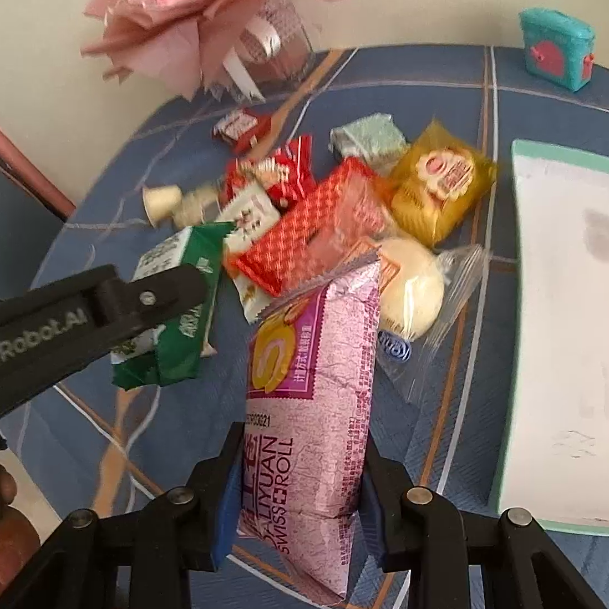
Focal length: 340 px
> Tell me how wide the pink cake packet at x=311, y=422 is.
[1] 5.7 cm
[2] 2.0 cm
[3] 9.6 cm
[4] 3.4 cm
4
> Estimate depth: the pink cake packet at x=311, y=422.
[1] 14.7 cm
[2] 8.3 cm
2
